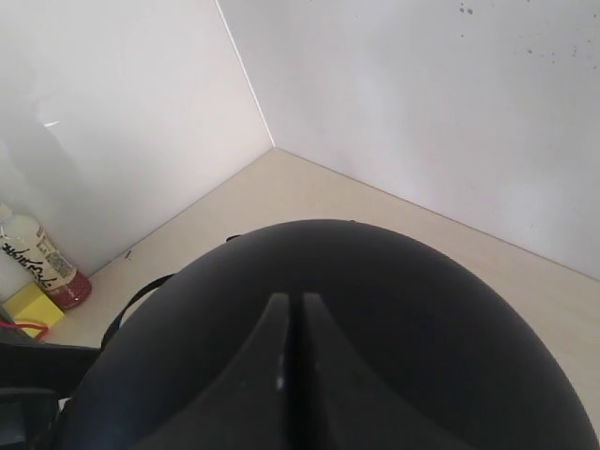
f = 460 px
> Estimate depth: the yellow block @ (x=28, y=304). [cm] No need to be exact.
About 82cm
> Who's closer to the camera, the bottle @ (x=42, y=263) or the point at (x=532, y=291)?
The point at (x=532, y=291)
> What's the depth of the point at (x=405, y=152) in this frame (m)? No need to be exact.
About 0.69m
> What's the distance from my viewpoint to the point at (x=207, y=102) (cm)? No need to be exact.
About 93cm
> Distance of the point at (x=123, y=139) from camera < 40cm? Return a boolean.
False
